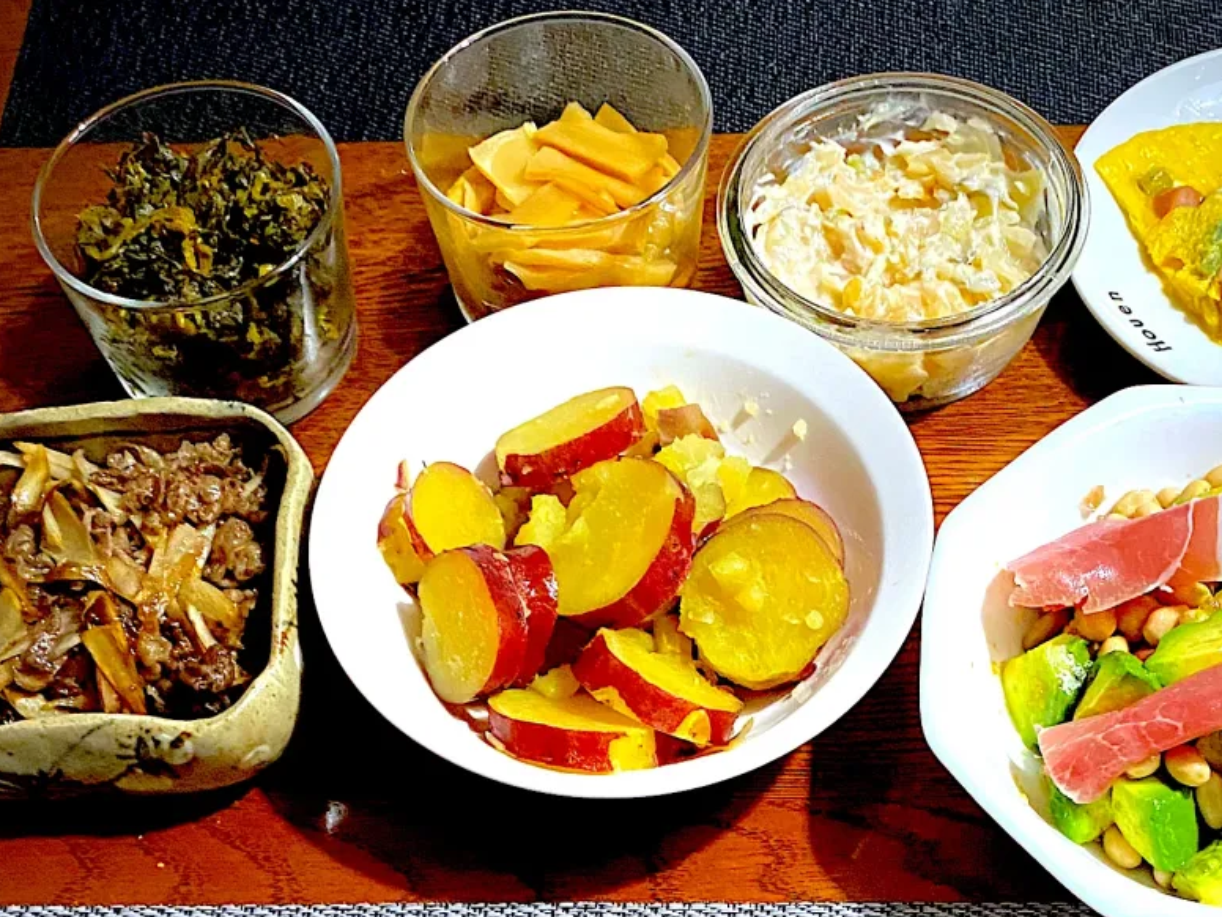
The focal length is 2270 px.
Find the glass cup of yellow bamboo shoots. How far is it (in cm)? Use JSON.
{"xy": [561, 158], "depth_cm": 66.4}
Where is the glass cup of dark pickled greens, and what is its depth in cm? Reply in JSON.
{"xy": [205, 245], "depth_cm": 63.5}
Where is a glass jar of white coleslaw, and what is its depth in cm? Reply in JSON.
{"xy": [906, 227], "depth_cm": 67.1}
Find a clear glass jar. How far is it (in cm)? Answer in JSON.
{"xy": [922, 341], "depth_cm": 63.9}
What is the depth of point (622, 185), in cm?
66.1
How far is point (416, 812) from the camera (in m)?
0.602
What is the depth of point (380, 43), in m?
0.772
